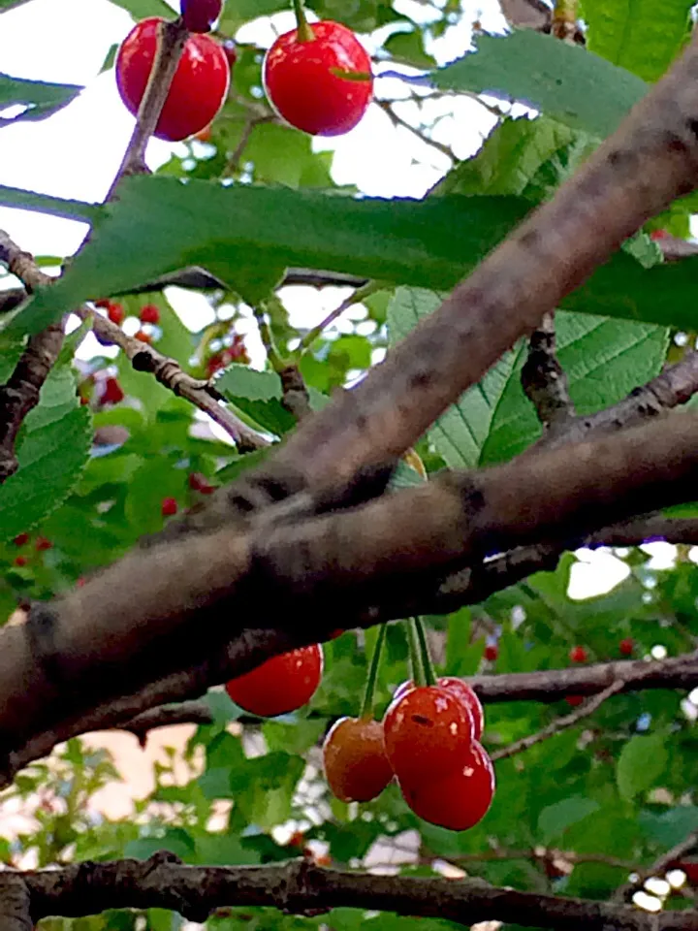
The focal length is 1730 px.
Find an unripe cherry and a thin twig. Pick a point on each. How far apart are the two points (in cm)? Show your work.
Unripe cherry: pixel (356, 759), depth ≈ 33.5 cm
Thin twig: pixel (175, 379), depth ≈ 31.7 cm
Difference in the image plane ≈ 8.0 cm
Depth difference = 33.5 − 31.7 = 1.8 cm
Distance = √(difference in the image plane² + depth difference²) = √(8.0² + 1.8²) = 8.2 cm
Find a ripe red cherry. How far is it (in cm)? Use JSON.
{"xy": [185, 84], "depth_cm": 34.3}
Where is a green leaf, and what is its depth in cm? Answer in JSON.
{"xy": [502, 391], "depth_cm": 29.4}
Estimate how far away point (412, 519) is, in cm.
16.7
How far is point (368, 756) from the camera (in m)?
0.335
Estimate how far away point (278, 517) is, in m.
0.170
